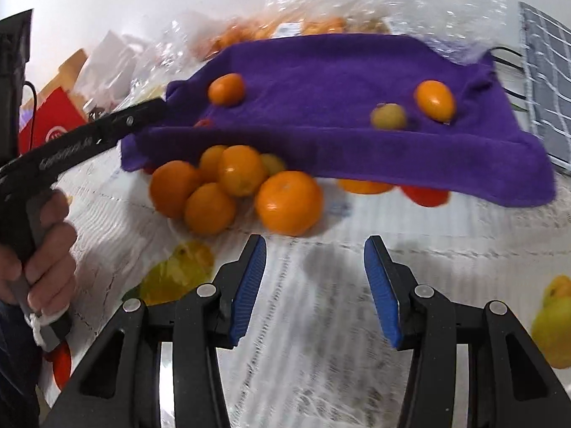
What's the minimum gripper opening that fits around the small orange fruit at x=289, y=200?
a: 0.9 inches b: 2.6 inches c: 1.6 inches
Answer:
c: 1.6 inches
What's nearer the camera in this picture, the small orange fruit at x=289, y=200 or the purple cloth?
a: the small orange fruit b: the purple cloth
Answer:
a: the small orange fruit
